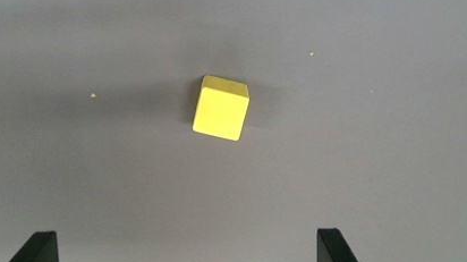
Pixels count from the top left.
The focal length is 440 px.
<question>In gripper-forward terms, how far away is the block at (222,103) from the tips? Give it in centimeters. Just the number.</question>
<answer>29.2</answer>
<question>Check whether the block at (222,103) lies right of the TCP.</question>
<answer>Yes</answer>
